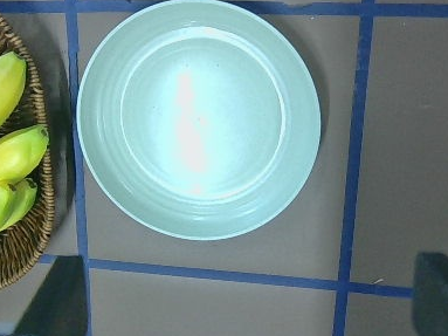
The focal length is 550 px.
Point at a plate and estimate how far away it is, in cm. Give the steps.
Location: (198, 114)
Endpoints: (76, 119), (319, 119)
Apparent span = 319 − 76 = 243 px
Real span ≈ 19.7 cm
Distance = focal length × real span / apparent span = 550 × 19.7 / 243 = 44.6 cm
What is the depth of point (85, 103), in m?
0.449
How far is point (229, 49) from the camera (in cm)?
43.2
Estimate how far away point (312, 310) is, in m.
0.491
